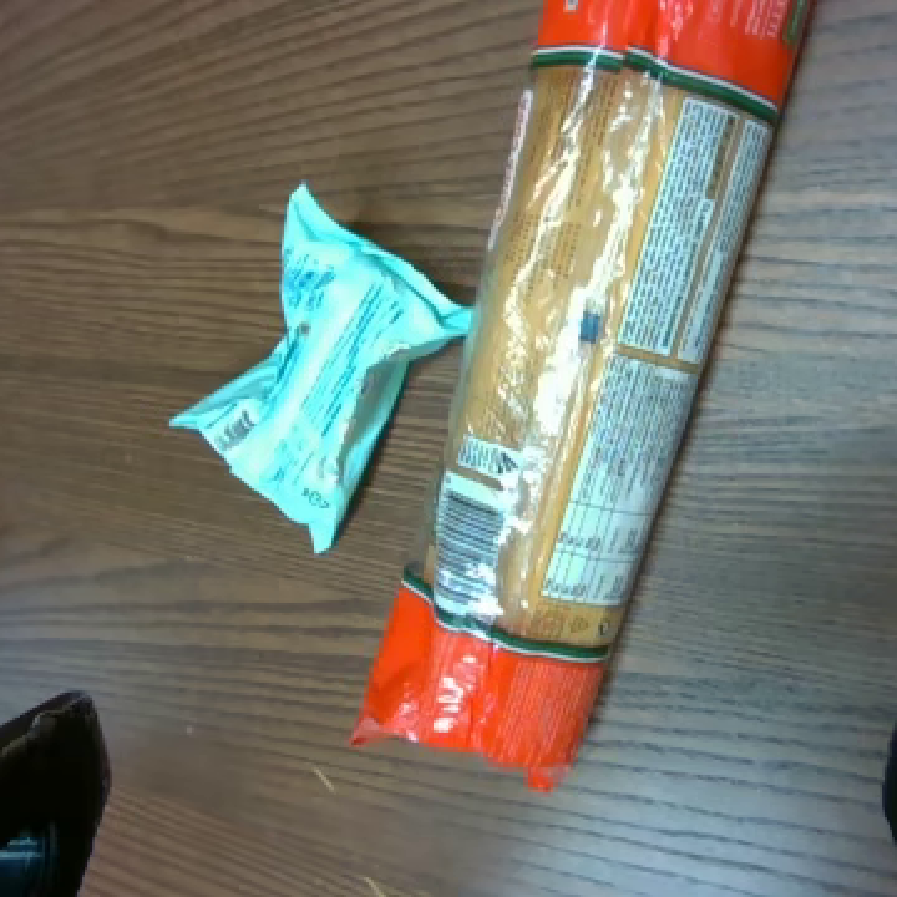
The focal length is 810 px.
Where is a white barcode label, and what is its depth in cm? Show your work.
Location: (474, 514)
Edges: (462, 612), (474, 481)
Span in the image = sqrt((474 - 462)^2 + (612 - 481)^2) = 132 px
Real span: about 4.4 cm
Distance = focal length * real span / span in the image = 810 * 4.4 / 132 = 27.0 cm
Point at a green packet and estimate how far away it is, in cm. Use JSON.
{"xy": [290, 422], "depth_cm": 31.1}
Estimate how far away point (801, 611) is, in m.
0.268
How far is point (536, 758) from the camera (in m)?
0.277
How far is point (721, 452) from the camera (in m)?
0.276
